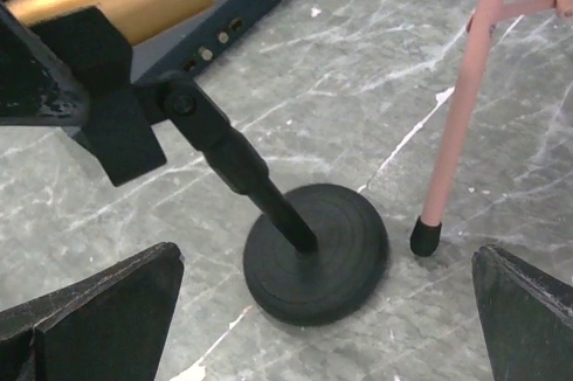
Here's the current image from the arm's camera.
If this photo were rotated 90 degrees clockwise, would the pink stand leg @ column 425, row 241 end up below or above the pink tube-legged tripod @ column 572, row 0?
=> above
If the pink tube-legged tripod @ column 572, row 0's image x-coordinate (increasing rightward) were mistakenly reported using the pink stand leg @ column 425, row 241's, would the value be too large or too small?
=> too small
